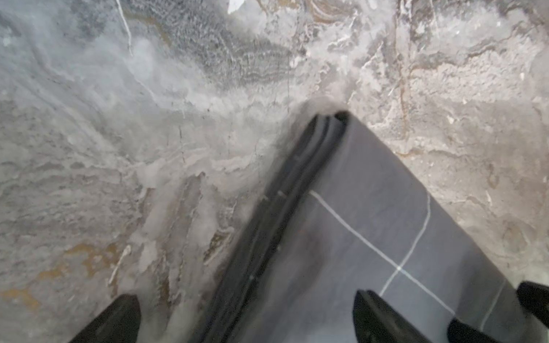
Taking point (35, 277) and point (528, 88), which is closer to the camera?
point (35, 277)

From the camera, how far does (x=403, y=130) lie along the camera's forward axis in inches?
6.12

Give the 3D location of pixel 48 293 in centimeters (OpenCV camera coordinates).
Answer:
(-8.2, 4.1, 8.1)

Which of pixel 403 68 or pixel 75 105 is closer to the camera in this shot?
pixel 75 105

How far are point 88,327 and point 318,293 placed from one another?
3.66 inches

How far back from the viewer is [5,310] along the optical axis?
0.08m

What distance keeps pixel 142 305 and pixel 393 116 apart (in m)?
0.16

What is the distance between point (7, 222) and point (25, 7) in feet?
0.23

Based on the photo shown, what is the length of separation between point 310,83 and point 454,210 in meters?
0.13

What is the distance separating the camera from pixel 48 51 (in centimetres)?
7.7

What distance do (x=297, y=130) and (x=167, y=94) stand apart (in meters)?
0.06

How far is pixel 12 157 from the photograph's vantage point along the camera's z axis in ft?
0.24

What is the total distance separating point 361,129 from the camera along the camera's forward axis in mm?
135

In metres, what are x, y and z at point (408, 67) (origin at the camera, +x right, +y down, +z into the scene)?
(0.080, -0.059, 0.155)

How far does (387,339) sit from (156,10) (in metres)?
0.14

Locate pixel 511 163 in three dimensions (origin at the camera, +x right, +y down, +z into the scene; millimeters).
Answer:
(178, -6, 207)

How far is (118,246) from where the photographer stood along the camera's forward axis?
91 millimetres

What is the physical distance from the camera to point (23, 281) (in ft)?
0.26

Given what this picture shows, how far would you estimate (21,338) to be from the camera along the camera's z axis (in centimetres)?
7.9

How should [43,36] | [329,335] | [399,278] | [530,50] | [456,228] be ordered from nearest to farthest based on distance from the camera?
[43,36] → [329,335] → [399,278] → [456,228] → [530,50]

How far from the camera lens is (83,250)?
0.281 ft

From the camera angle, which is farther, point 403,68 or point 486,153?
point 486,153

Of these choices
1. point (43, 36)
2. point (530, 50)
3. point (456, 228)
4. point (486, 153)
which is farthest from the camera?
point (530, 50)
